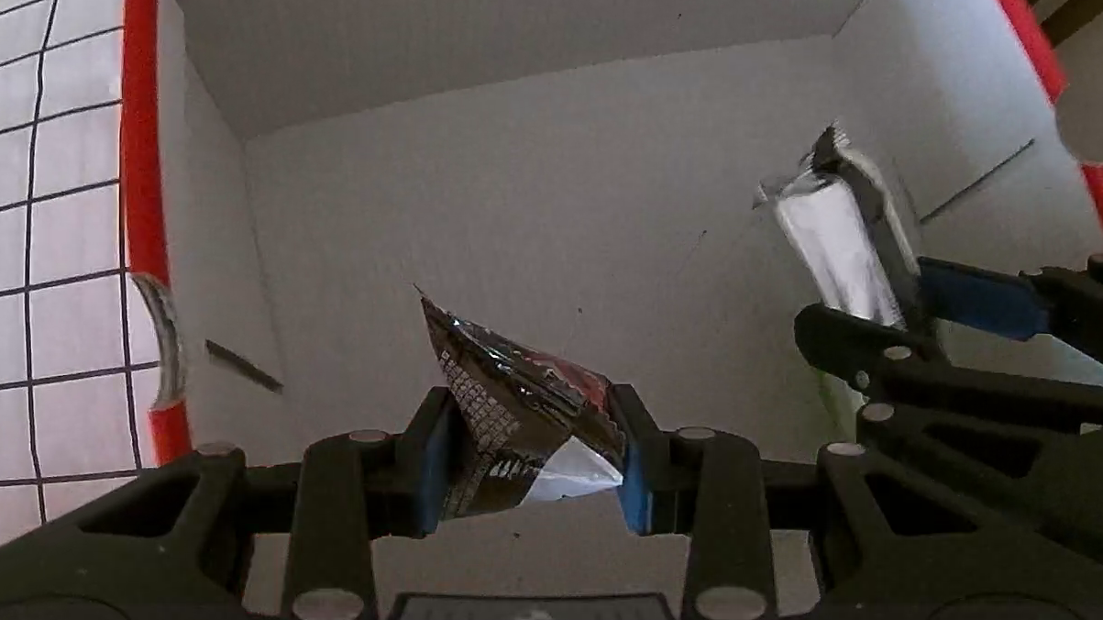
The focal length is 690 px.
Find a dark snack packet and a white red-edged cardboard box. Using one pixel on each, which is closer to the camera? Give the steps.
Dark snack packet: pixel (540, 437), depth ≈ 13.0 cm
White red-edged cardboard box: pixel (515, 90), depth ≈ 26.4 cm
Depths: 13.0 < 26.4
Closer to the camera: dark snack packet
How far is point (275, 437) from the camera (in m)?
0.193
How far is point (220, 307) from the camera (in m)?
0.169
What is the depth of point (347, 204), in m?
0.242
